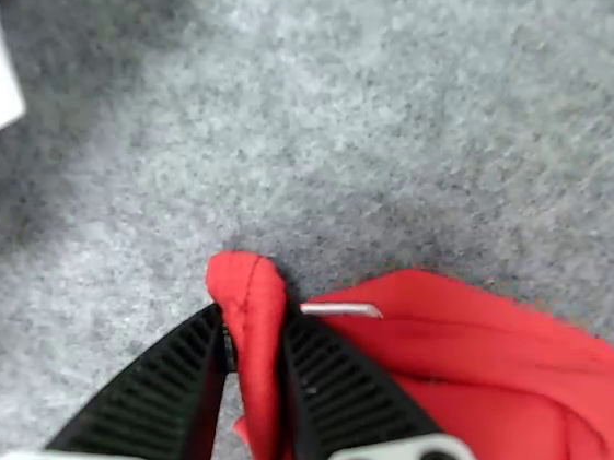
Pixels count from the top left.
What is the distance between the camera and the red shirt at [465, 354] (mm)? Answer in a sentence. The range from the camera to the red shirt at [465, 354] is 123 mm.
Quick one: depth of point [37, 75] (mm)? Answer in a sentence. The distance from the camera to point [37, 75] comes out to 109 mm.
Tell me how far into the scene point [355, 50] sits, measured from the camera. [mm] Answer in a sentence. The z-distance from the camera to point [355, 50] is 112 mm.
